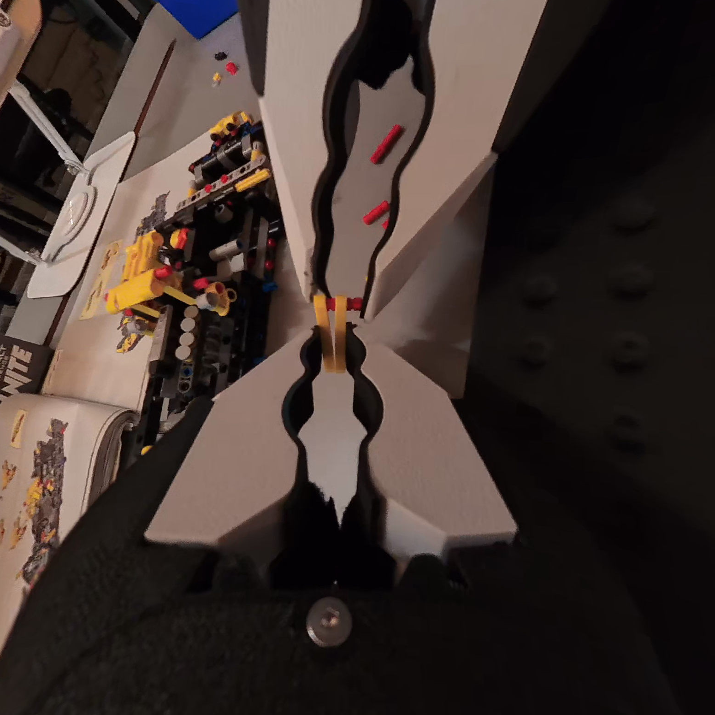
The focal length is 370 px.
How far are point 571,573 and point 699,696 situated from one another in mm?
54

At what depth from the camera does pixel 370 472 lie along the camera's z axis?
2.97 inches

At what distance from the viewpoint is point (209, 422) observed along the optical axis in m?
0.086

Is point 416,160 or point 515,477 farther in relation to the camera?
point 416,160

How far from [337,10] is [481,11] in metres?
0.035

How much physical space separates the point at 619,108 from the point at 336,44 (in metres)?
0.097

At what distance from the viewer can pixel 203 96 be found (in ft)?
1.242

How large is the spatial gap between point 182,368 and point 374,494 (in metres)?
0.158

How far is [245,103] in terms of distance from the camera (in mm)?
326

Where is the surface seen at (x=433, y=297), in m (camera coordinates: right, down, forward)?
(0.033, -0.027, 0.170)

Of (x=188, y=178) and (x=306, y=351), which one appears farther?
(x=188, y=178)

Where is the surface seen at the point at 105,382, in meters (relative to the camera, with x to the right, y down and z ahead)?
(-0.206, 0.020, 0.288)

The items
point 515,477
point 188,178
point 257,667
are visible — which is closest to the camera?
point 257,667

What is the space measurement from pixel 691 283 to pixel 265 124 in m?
0.125

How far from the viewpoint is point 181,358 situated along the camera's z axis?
7.39 inches

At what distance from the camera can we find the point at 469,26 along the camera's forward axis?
0.092 m

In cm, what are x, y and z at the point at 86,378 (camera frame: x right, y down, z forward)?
(-23.6, 1.8, 30.8)

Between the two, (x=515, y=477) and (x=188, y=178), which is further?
(x=188, y=178)

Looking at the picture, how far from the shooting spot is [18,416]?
11.85 inches

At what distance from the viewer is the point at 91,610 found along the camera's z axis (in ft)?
0.168

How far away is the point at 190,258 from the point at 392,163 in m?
0.129

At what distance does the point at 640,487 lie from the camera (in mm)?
96

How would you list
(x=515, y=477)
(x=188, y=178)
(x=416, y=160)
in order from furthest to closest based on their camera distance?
(x=188, y=178), (x=416, y=160), (x=515, y=477)
